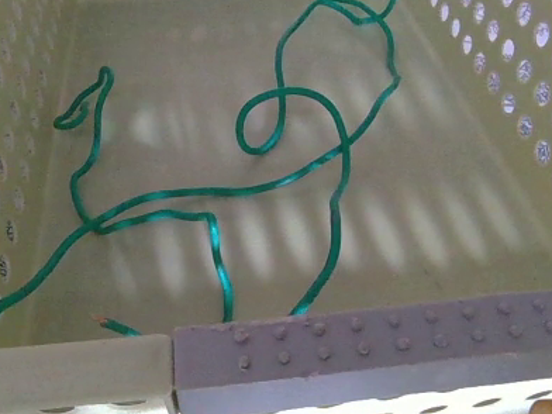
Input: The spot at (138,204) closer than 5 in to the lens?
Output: No
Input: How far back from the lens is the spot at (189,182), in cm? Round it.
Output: 22 cm
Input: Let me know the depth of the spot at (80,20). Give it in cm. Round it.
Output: 30 cm
